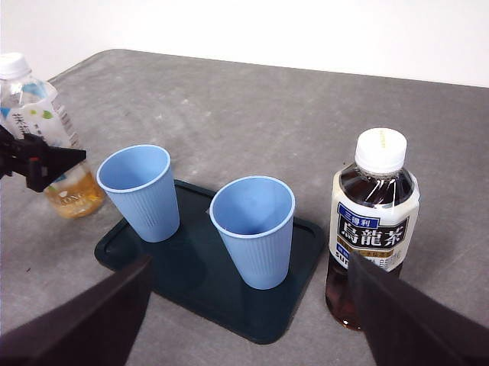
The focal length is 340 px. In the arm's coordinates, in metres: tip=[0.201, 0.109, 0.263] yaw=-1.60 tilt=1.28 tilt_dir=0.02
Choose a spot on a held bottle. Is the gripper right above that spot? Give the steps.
Held bottle: at (46, 129)
Where the gripper would land: below the image
Error right in the image ≈ -0.238 m
Error up in the image ≈ 0.258 m
Image right, in the arm's axes = (cos(yaw), sin(yaw)) = (cos(-1.60), sin(-1.60)) = (-0.029, -1.000)
Image up, in the arm's axes = (-sin(yaw), cos(yaw)) = (1.000, -0.029)
Move = error right * image right + error up * image up = -0.238 * (-0.029, -1.000) + 0.258 * (1.000, -0.029) = (0.265, 0.231) m
Target = tip + move = (0.201, 0.109) + (0.265, 0.231) = (0.466, 0.340) m
Length of the move = sqrt(0.265^2 + 0.231^2) = 0.352 m
Lined up (within 0.02 m)? 0.352 >= 0.02, so no
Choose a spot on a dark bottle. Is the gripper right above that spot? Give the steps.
Dark bottle: at (375, 228)
Where the gripper would land: below the image
Error right in the image ≈ 0.073 m
Error up in the image ≈ 0.089 m
Image right, in the arm's axes = (cos(yaw), sin(yaw)) = (cos(-1.60), sin(-1.60)) = (-0.029, -1.000)
Image up, in the arm's axes = (-sin(yaw), cos(yaw)) = (1.000, -0.029)
Move = error right * image right + error up * image up = 0.073 * (-0.029, -1.000) + 0.089 * (1.000, -0.029) = (0.087, -0.076) m
Target = tip + move = (0.201, 0.109) + (0.087, -0.076) = (0.288, 0.033) m
Length of the move = sqrt(0.087^2 + (-0.076)^2) = 0.116 m
Lined up (within 0.02 m)? 0.116 >= 0.02, so no
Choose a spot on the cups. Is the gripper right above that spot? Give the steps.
Cups: at (142, 191)
Where the gripper would land: below the image
Error right in the image ≈ -0.137 m
Error up in the image ≈ 0.207 m
Image right, in the arm's axes = (cos(yaw), sin(yaw)) = (cos(-1.60), sin(-1.60)) = (-0.029, -1.000)
Image up, in the arm's axes = (-sin(yaw), cos(yaw)) = (1.000, -0.029)
Move = error right * image right + error up * image up = -0.137 * (-0.029, -1.000) + 0.207 * (1.000, -0.029) = (0.211, 0.131) m
Target = tip + move = (0.201, 0.109) + (0.211, 0.131) = (0.412, 0.240) m
Length of the move = sqrt(0.211^2 + 0.131^2) = 0.248 m
Lined up (within 0.02 m)? 0.248 >= 0.02, so no
